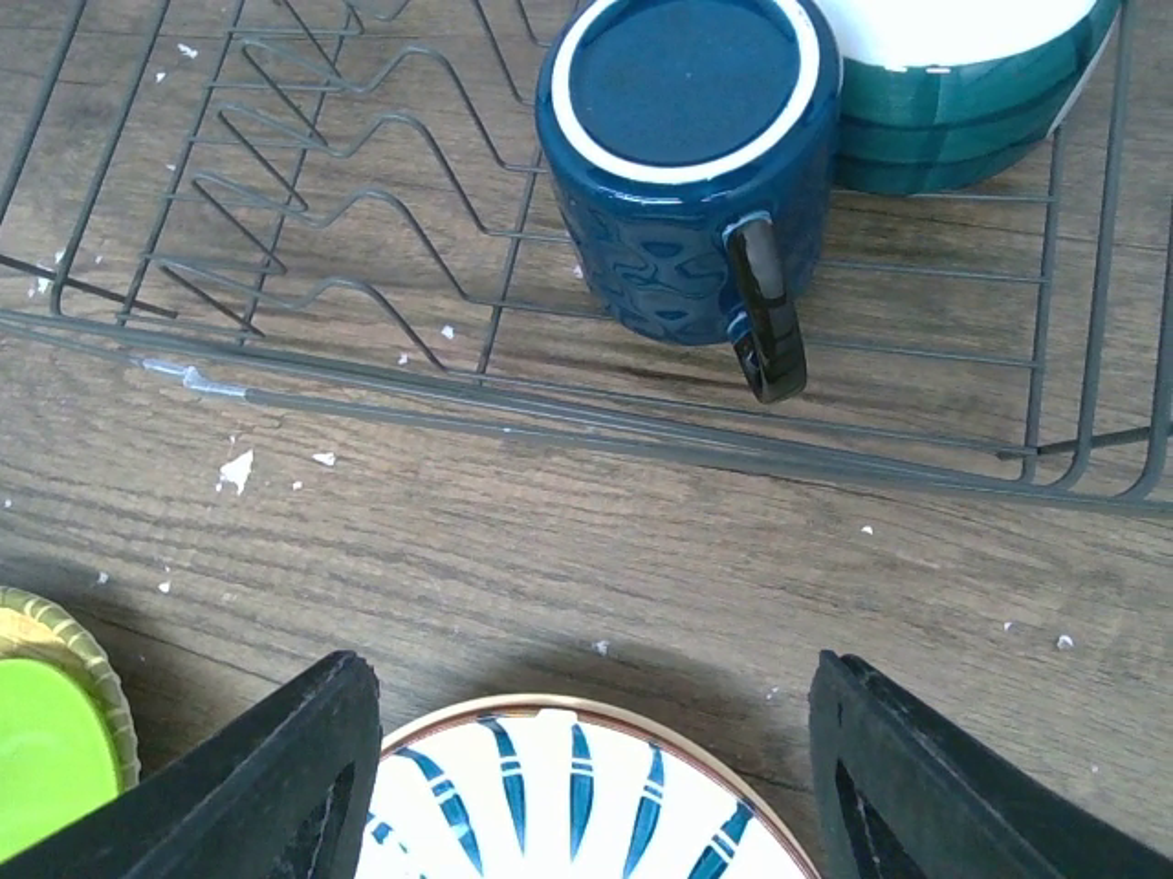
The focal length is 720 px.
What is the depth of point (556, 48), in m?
0.199
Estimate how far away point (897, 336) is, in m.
0.267
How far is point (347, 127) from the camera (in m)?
0.342
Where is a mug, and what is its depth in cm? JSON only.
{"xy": [686, 114], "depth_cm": 18.5}
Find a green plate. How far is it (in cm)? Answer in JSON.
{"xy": [59, 759], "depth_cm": 28.3}
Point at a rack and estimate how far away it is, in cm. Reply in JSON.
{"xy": [352, 248], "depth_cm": 32.6}
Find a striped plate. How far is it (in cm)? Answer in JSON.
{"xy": [506, 786], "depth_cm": 23.7}
